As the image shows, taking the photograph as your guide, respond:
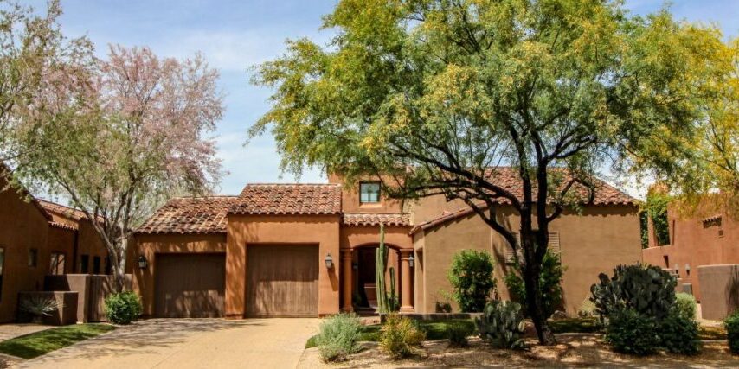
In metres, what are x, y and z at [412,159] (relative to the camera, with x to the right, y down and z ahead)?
(0.96, -0.56, 13.73)

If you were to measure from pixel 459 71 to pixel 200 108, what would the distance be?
1330cm

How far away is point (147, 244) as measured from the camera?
22.3 m

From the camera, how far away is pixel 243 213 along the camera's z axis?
22.1m

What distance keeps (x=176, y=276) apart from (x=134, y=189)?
12.1 ft

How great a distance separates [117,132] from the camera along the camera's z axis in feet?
65.3

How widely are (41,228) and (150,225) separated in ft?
11.6

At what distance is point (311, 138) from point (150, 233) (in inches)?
463

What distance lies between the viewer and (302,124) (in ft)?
41.8

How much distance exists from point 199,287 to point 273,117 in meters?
11.3

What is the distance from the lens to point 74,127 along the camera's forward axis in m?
15.3

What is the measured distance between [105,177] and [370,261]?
15618 mm

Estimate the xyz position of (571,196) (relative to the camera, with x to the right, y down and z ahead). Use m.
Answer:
(5.17, 0.31, 15.70)

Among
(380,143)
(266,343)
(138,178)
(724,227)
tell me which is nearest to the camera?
(380,143)

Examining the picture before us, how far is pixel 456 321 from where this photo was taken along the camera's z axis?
16.9 metres

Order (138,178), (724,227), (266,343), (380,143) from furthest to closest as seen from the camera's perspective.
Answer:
(724,227) → (138,178) → (266,343) → (380,143)

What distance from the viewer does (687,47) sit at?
12695 millimetres

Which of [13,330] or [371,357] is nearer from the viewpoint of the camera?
[371,357]

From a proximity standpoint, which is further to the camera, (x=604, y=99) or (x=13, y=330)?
(x=13, y=330)

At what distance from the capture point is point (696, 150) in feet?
53.5

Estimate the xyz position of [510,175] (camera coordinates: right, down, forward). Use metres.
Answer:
(5.17, -0.32, 22.55)

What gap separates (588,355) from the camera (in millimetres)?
12828

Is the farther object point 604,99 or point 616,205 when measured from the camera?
point 616,205
